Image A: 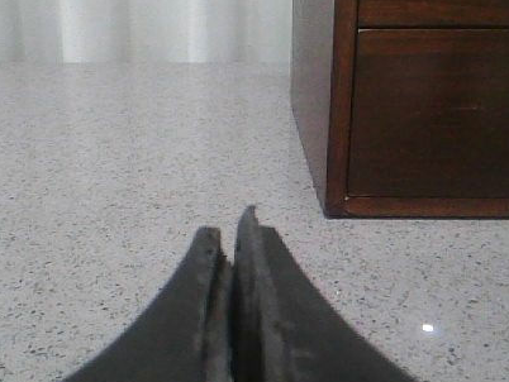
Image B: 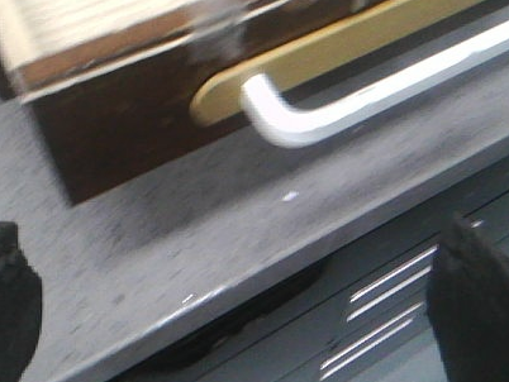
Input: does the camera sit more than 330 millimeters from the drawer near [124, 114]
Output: no
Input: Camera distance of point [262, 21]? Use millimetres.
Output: 206
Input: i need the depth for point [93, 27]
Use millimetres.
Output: 273
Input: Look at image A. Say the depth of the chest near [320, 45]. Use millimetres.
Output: 385
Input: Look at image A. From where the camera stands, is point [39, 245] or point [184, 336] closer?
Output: point [184, 336]
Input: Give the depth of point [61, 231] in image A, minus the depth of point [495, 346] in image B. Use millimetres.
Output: 269
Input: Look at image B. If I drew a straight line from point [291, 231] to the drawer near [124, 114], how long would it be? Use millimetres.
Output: 169
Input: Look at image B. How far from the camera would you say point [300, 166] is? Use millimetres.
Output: 379
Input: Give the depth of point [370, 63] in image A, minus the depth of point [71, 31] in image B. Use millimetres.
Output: 67
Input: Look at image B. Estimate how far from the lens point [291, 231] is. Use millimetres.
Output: 357
